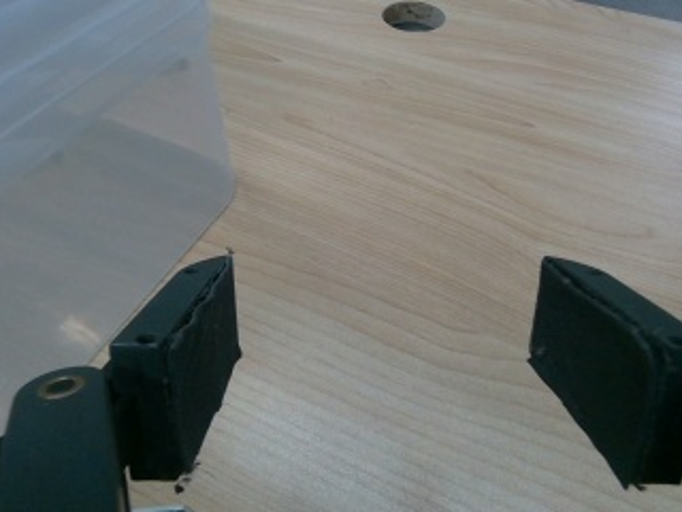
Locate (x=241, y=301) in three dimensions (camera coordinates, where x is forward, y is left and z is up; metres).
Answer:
(0.207, 0.044, -0.020)

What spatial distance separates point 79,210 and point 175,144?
1.90 inches

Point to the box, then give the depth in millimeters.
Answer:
(33,161), 133 millimeters

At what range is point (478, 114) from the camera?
11.37 inches

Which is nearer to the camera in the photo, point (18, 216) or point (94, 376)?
point (94, 376)

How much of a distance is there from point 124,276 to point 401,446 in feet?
0.43

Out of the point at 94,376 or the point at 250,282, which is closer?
the point at 94,376

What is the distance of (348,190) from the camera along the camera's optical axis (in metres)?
0.25

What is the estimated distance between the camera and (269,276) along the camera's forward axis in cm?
21.5

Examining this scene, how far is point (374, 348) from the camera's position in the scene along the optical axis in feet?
0.63

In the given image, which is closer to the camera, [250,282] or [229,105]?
[250,282]

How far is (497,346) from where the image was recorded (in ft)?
0.63

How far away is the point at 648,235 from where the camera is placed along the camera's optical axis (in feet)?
0.75

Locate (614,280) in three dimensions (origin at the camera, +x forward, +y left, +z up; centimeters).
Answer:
(8.4, -5.0, -0.4)

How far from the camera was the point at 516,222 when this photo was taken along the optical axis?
23.4 centimetres

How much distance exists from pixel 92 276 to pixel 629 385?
0.18 meters

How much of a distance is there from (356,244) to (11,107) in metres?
0.14

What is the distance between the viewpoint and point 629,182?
9.90 inches
